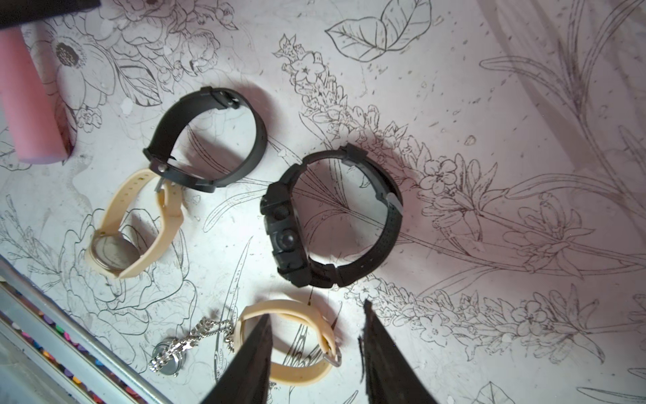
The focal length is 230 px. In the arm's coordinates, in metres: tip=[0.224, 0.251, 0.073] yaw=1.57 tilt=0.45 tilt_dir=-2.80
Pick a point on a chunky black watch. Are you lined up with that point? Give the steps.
Chunky black watch: at (299, 268)
Spot straight below the gripper: (327, 293)
Error right in the picture ~ -0.013 m
Error up in the picture ~ 0.016 m
Picture right, in the arm's axes = (cos(yaw), sin(yaw)) = (cos(1.57), sin(1.57)) = (0.001, 1.000)
Picture up, in the arm's axes = (-sin(yaw), cos(yaw)) = (-1.000, 0.001)
Move = error right * picture right + error up * picture up = -0.013 * (0.001, 1.000) + 0.016 * (-1.000, 0.001) = (-0.016, -0.013) m
New position = tip + move = (0.224, 0.251) + (-0.016, -0.013) = (0.208, 0.238) m
Distance to move = sqrt((-0.016)**2 + (-0.013)**2) = 0.021 m
Lined up (within 0.02 m)? 0.021 >= 0.02, so no
